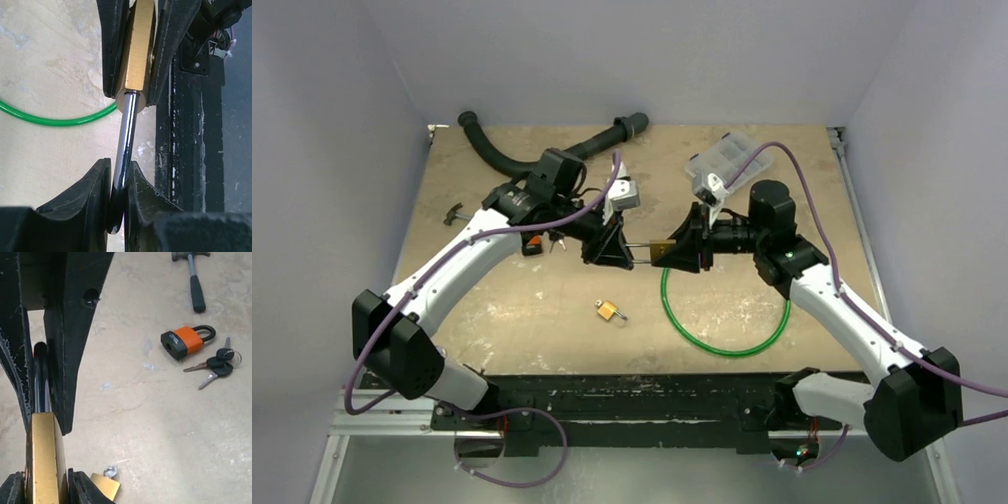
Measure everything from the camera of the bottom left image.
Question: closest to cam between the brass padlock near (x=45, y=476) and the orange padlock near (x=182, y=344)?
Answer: the brass padlock

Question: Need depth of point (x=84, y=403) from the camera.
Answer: 18.9 inches

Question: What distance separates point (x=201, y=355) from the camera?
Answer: 20.0 inches

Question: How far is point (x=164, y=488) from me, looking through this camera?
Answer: 15.3 inches

